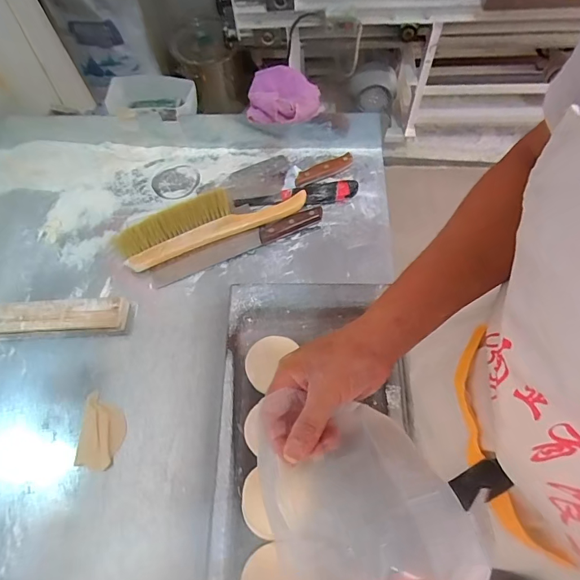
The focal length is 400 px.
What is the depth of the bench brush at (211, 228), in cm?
72.0
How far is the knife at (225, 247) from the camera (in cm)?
71.2
